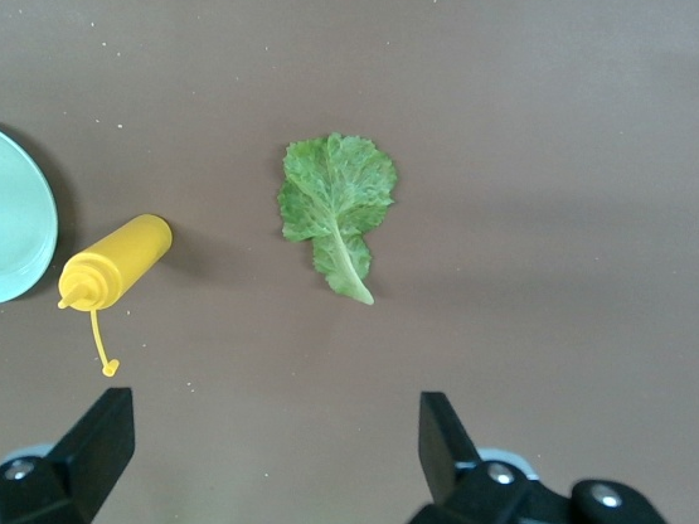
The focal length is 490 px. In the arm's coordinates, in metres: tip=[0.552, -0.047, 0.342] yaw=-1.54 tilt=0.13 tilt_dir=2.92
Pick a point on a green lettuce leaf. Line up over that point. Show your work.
Green lettuce leaf: at (333, 198)
Where the gripper would land: (309, 205)
Error right in the picture ≈ 0.023 m
Error up in the picture ≈ 0.009 m
Picture right, in the arm's axes = (cos(yaw), sin(yaw)) = (cos(-1.54), sin(-1.54)) = (0.031, -1.000)
Picture up, in the arm's axes = (-sin(yaw), cos(yaw)) = (1.000, 0.031)
Move = error right × picture right + error up × picture up = 0.023 × (0.031, -1.000) + 0.009 × (1.000, 0.031) = (0.010, -0.023) m
New position = tip + move = (0.552, -0.047) + (0.010, -0.023) = (0.562, -0.070) m
Length of the move = √(0.010² + (-0.023)²) = 0.025 m
Lined up already (within 0.02 m)? 0.025 ≥ 0.02, so no
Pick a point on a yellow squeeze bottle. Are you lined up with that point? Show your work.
Yellow squeeze bottle: at (101, 272)
Where the gripper would land: (309, 205)
Error right in the picture ≈ -0.153 m
Error up in the picture ≈ -0.023 m
Picture right, in the arm's axes = (cos(yaw), sin(yaw)) = (cos(-1.54), sin(-1.54)) = (0.031, -1.000)
Picture up, in the arm's axes = (-sin(yaw), cos(yaw)) = (1.000, 0.031)
Move = error right × picture right + error up × picture up = -0.153 × (0.031, -1.000) + (-0.023) × (1.000, 0.031) = (-0.028, 0.152) m
New position = tip + move = (0.552, -0.047) + (-0.028, 0.152) = (0.524, 0.105) m
Length of the move = √((-0.028)² + 0.152²) = 0.155 m
Lined up (within 0.02 m)? 0.155 ≥ 0.02, so no
